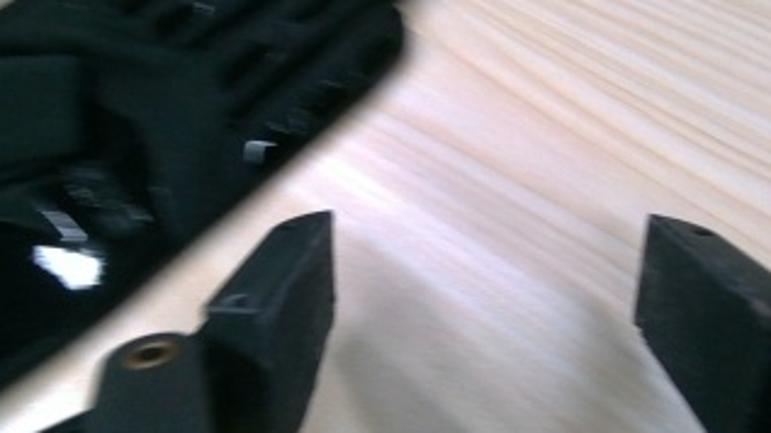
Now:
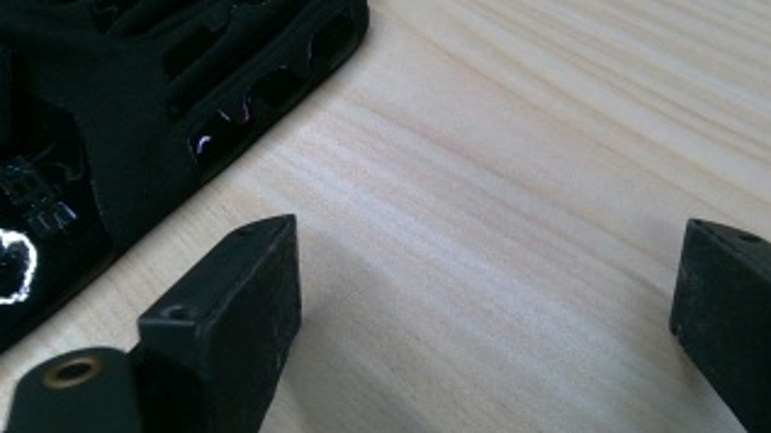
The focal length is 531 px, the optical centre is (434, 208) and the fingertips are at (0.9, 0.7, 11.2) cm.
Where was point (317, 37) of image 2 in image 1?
[358, 55]
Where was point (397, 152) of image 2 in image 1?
[438, 166]
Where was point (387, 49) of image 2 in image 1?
[428, 69]
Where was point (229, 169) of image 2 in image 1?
[278, 177]
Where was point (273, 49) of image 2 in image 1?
[318, 65]
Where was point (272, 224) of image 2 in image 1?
[312, 219]
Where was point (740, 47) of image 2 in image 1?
[751, 73]
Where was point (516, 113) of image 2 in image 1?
[546, 131]
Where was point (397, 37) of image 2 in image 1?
[437, 58]
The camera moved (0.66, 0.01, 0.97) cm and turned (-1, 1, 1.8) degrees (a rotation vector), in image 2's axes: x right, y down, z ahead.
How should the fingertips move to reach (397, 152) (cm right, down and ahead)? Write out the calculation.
Same point in image 1: (438, 166)
Lens distortion: small
Without the rotation = (438, 166) rotated by (1, -1, -1.8) degrees = (427, 157)
Shift in x = 427 − 397 = 30 px
Pixels from centre = 427 − 434 = -7 px
Depth = (focal length × move right − pixels from centre × move ahead) ÷ shift = (531 × 0.66 − (-7) × 0.97) ÷ 30 = (350.46 − (-6.79)) ÷ 30 = 357.25 ÷ 30 = 11.9 cm
Right of the camera = (x − centre x) × depth ÷ focal length = (397 − 434) × 11.9 ÷ 531 = -0.8 cm
Down from the camera = (y − centre y) × depth ÷ focal length = (152 − 208) × 11.9 ÷ 531 = -1.3 cm
Offset = (right, down, depth) − fingertips = (-0.8, -1.3, 11.9) − (0.9, 0.7, 11.2) = (-1.7, -2.0, 0.7) cm
If I closed now, would that point be between the fingertips? maybe
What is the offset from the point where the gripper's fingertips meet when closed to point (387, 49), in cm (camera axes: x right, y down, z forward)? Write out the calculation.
Same point in image 1: (428, 69)
Lens distortion: small
Without the rotation = (428, 69) rotated by (1, -1, -1.8) degrees = (414, 59)
Shift in x = 414 − 387 = 27 px
Pixels from centre = 414 − 434 = -20 px
Depth = (focal length × move right − pixels from centre × move ahead) ÷ shift = (531 × 0.66 − (-20) × 0.97) ÷ 27 = (350.46 − (-19.4)) ÷ 27 = 369.86 ÷ 27 = 13.7 cm
Right of the camera = (x − centre x) × depth ÷ focal length = (387 − 434) × 13.7 ÷ 531 = -1.2 cm
Down from the camera = (y − centre y) × depth ÷ focal length = (49 − 208) × 13.7 ÷ 531 = -4.1 cm
Offset = (right, down, depth) − fingertips = (-1.2, -4.1, 13.7) − (0.9, 0.7, 11.2) = (-2.1, -4.8, 2.5) cm
If I closed now, would that point be between the fingertips? no
